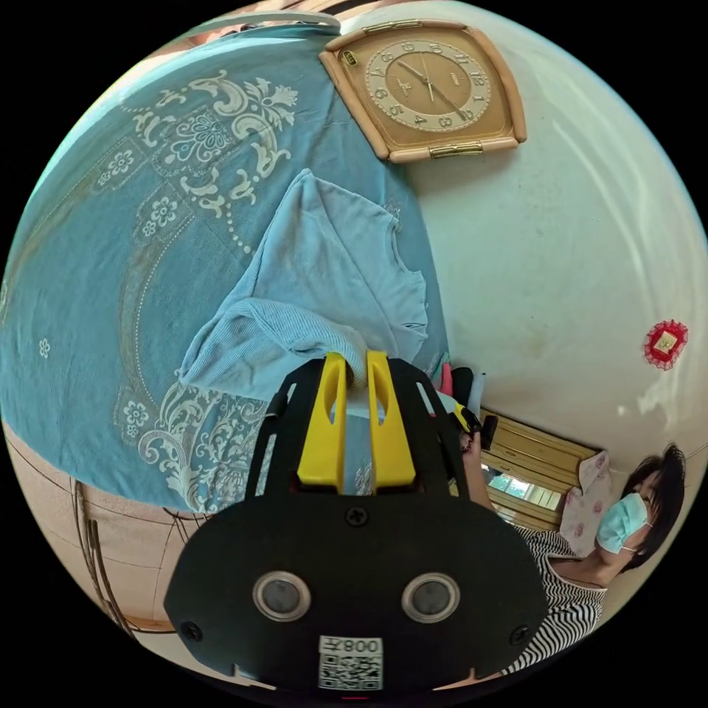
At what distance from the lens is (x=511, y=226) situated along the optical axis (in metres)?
0.65

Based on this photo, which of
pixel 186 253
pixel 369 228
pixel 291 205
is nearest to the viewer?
pixel 186 253

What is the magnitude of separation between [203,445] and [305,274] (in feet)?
1.67

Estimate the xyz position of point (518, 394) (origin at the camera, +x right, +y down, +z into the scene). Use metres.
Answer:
(1.748, 0.388, 1.833)

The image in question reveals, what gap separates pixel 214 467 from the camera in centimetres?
44.2

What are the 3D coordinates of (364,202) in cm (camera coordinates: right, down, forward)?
(2.1, -50.0, 55.2)

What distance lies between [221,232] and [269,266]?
0.425 feet

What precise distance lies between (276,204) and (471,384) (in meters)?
1.67

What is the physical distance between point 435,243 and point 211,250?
3.473ft

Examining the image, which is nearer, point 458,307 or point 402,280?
point 402,280

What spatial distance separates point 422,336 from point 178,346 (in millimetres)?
1088

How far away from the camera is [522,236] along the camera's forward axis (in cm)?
65.5

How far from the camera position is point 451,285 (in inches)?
46.84

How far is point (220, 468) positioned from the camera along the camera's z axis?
455 millimetres

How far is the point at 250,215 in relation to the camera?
0.35 metres

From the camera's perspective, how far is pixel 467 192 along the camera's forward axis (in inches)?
25.28

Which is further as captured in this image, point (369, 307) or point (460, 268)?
point (460, 268)

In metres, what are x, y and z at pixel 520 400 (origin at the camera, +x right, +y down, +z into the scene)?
(1.868, 0.477, 1.911)

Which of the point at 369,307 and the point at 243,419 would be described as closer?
the point at 243,419

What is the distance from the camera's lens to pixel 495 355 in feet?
5.03

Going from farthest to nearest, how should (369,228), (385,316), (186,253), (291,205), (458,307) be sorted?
(458,307), (385,316), (369,228), (291,205), (186,253)

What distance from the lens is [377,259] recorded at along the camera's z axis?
2.259ft

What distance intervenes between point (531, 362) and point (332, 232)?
1732 millimetres
